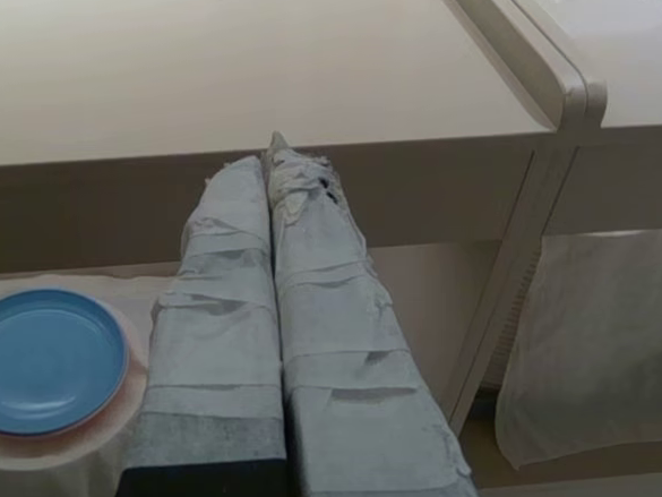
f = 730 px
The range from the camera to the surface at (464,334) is 0.624 m.
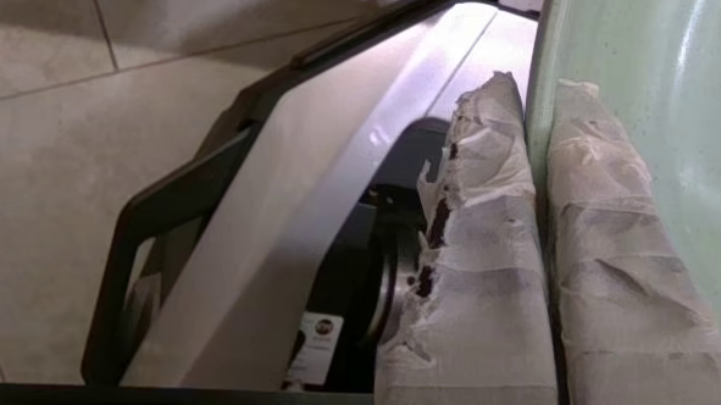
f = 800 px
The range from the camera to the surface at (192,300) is 0.566 m.
